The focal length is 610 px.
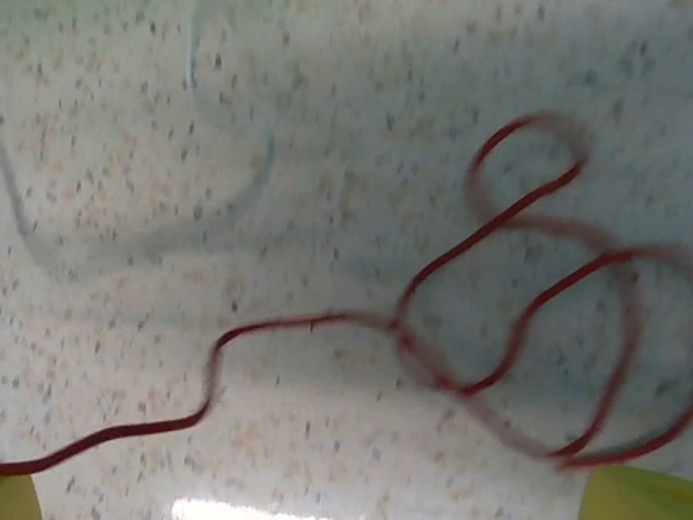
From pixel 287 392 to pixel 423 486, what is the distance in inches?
1.53

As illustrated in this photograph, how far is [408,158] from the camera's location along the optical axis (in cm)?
14.3

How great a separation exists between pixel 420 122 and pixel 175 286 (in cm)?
7.6

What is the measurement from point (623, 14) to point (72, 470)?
181mm

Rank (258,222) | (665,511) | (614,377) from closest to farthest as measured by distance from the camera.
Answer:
(665,511)
(614,377)
(258,222)

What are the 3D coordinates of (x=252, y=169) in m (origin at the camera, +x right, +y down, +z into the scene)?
(-0.024, -0.023, 0.156)

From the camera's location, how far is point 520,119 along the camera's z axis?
13.6 cm

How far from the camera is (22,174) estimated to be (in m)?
0.179

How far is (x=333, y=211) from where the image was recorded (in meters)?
0.149

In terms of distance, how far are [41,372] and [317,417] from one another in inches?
3.48

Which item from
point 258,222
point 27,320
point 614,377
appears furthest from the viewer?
point 27,320

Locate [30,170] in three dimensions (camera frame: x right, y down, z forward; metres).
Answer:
(-0.096, -0.027, 0.178)

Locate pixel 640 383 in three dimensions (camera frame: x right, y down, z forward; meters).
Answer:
(0.059, 0.025, 0.128)

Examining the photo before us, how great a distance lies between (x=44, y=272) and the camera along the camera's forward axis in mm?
176

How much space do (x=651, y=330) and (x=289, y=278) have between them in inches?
3.15

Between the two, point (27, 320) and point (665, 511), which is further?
point (27, 320)

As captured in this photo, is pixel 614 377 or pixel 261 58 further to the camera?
pixel 261 58

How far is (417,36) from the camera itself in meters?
0.144

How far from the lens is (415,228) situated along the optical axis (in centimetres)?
14.2

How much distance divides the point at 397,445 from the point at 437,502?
0.015m

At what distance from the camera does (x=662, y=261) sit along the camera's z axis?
127 mm

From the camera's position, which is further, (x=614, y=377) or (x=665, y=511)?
(x=614, y=377)

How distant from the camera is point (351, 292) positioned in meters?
0.147
